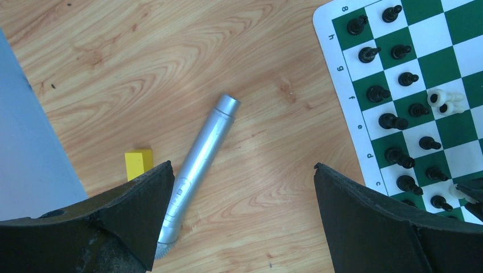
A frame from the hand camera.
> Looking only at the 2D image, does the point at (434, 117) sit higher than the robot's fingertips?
yes
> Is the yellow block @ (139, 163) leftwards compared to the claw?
yes
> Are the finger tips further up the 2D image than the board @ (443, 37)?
no
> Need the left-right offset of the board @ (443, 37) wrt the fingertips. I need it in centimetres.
right 21.7 centimetres
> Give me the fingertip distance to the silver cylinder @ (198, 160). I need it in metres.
around 0.157 metres
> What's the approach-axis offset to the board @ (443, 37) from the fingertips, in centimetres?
around 17.5 centimetres
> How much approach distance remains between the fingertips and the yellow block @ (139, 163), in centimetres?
around 9.1 centimetres
